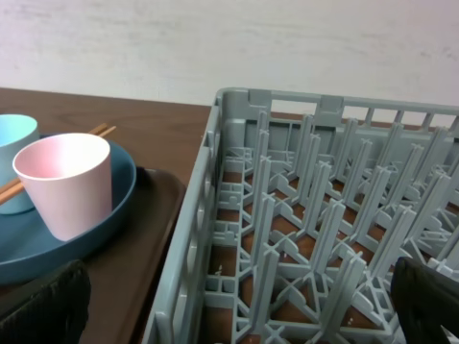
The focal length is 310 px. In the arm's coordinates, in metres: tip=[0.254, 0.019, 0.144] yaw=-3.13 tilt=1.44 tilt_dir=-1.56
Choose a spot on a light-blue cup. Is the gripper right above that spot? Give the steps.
Light-blue cup: pixel (2, 134)
Going straight down, the gripper lands: below the picture
Gap right in the picture ~ -0.236 m
Gap up in the picture ~ 0.224 m
Picture right, in the arm's axes = (cos(yaw), sin(yaw)) = (cos(-3.13), sin(-3.13)) = (-1.000, -0.012)
Picture up, in the arm's axes = (-sin(yaw), cos(yaw)) = (0.012, -1.000)
Move = gap right * picture right + gap up * picture up = -0.236 * (-1.000, -0.012) + 0.224 * (0.012, -1.000) = (0.239, -0.221) m
New position = tip + move = (0.254, 0.019) + (0.239, -0.221) = (0.493, -0.202) m
Distance to move = sqrt(0.239**2 + (-0.221)**2) = 0.326 m
Lined up (within 0.02 m)? 0.326 >= 0.02, so no
